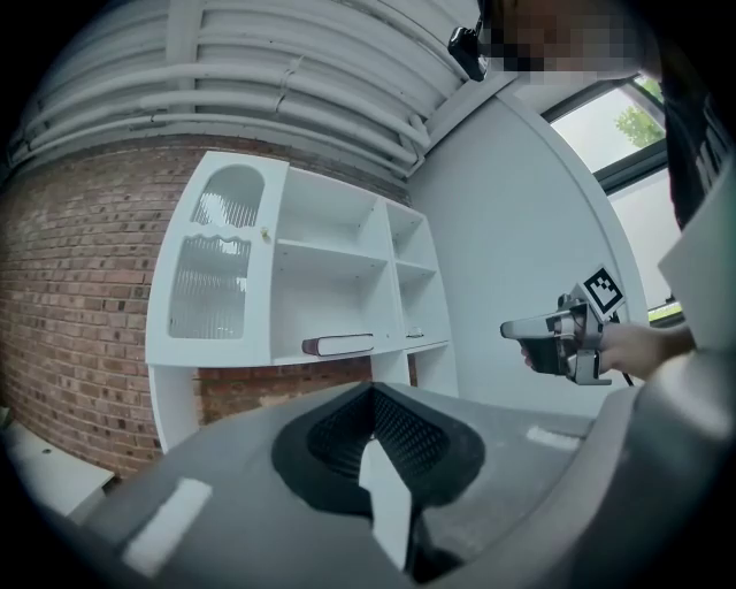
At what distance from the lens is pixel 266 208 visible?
1.356ft

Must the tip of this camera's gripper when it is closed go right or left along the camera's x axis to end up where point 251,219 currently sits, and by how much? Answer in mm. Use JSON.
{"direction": "left", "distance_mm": 324}

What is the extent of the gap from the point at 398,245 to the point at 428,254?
0.237m

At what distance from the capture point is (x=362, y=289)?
2.535ft

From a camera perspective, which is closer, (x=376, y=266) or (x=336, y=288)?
(x=376, y=266)

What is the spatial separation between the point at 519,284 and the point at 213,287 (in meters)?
1.135

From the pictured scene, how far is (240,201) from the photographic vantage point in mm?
384

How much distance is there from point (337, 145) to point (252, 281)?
1.093m

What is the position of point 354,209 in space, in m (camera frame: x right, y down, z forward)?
(-0.066, -0.393, 0.749)

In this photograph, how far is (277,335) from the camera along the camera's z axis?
22.63 inches

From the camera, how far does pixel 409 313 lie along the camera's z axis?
0.890 metres

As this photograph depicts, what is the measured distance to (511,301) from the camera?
70.4cm

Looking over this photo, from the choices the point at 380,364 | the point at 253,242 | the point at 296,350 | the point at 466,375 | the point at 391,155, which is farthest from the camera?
the point at 391,155

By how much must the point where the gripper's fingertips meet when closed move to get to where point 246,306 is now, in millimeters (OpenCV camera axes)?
(-281, -28, 230)

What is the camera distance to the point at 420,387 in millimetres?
804

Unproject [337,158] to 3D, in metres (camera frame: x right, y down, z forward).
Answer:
(-0.228, -0.992, 1.052)

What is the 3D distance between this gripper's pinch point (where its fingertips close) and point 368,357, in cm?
74.4

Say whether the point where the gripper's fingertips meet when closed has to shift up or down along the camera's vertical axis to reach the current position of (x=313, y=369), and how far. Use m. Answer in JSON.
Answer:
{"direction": "down", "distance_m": 0.256}

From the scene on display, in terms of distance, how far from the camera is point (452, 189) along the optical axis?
3.251 ft

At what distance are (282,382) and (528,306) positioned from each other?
1108 millimetres

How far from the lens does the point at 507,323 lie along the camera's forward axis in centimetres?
19.7

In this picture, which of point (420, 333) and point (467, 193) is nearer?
point (420, 333)

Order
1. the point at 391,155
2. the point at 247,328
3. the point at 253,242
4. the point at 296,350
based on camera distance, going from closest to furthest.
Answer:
the point at 247,328 < the point at 253,242 < the point at 296,350 < the point at 391,155

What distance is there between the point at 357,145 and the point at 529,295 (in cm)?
133.2

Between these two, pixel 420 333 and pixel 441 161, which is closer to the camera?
pixel 420 333

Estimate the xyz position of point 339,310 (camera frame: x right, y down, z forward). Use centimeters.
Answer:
(-12.4, 6.3, 72.6)

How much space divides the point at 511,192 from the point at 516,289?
51.2 cm
